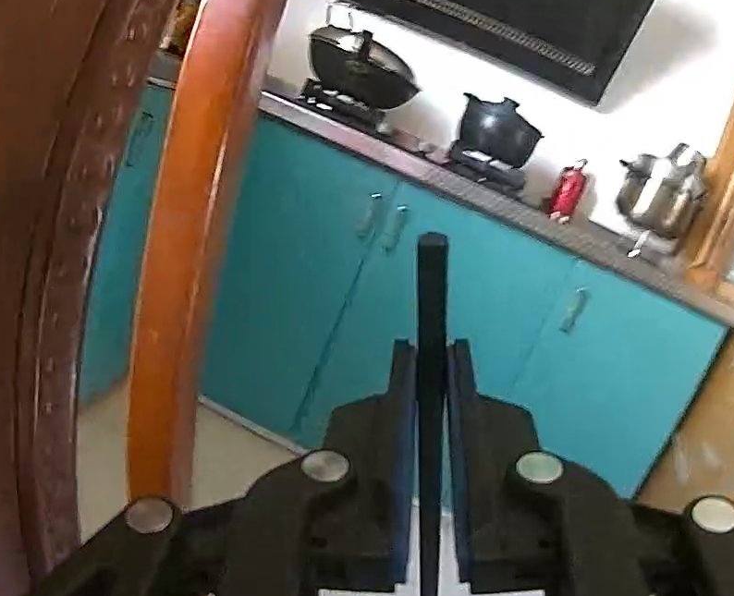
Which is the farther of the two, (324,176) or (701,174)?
(701,174)

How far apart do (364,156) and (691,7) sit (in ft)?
3.868

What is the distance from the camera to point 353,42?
1.174 meters

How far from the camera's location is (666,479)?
119.2 centimetres

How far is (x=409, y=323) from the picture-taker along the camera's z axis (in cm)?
121.3

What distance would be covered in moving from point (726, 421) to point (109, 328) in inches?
52.68

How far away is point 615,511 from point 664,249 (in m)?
1.640

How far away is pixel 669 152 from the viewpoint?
58.47 inches

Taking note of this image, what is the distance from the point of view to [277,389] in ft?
4.223

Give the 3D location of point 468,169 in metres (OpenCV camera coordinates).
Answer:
(0.238, -0.303, 1.312)

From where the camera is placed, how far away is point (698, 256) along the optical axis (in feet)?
4.724

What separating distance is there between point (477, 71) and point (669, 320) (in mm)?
861

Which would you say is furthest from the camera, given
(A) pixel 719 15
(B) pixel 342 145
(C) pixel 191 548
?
(A) pixel 719 15

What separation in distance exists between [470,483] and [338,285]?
44.60 inches

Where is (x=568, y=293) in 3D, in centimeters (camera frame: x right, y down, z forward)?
(42.5, -0.4, 115.9)

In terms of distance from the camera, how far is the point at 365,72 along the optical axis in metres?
1.211

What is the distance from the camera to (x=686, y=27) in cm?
139.5

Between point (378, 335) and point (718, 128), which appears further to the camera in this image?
point (718, 128)

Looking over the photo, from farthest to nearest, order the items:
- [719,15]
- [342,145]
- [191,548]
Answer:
[719,15], [342,145], [191,548]

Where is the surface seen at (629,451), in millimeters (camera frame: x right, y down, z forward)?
(610, 383, 1229)

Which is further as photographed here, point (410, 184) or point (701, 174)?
point (701, 174)

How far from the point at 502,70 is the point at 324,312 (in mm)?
859

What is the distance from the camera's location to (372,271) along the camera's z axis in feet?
3.923
